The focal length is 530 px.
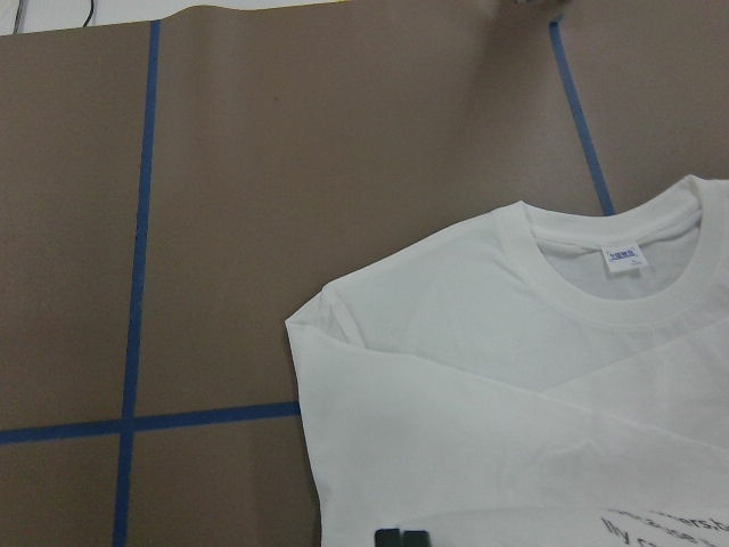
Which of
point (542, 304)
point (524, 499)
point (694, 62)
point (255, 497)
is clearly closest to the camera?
point (524, 499)

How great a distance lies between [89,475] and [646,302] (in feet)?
1.49

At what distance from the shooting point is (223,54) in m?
0.53

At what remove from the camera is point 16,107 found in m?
0.51

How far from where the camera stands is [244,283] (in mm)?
449

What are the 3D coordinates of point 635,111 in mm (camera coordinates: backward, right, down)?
(-502, 256, -157)

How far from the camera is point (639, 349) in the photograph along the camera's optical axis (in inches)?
16.25

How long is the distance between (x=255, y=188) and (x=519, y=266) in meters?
0.24

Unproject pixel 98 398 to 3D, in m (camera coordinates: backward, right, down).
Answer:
(-0.417, -0.210, 0.096)

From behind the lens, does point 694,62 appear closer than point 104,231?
No

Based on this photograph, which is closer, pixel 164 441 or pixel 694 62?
pixel 164 441

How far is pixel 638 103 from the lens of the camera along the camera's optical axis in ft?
1.66

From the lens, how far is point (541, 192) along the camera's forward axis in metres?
0.47

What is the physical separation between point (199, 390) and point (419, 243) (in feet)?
0.71

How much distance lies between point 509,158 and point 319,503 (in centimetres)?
33.4

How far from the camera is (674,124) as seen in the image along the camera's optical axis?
1.629 ft

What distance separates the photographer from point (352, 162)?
0.49m

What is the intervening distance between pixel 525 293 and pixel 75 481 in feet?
1.24

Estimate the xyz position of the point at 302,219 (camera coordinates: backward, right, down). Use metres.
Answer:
(-0.469, -0.056, -0.051)

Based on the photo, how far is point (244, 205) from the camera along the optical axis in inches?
18.68

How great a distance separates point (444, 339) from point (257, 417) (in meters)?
0.16

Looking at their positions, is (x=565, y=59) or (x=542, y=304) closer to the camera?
(x=542, y=304)

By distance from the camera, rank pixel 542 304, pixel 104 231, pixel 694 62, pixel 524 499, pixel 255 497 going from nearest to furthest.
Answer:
pixel 524 499 < pixel 255 497 < pixel 542 304 < pixel 104 231 < pixel 694 62
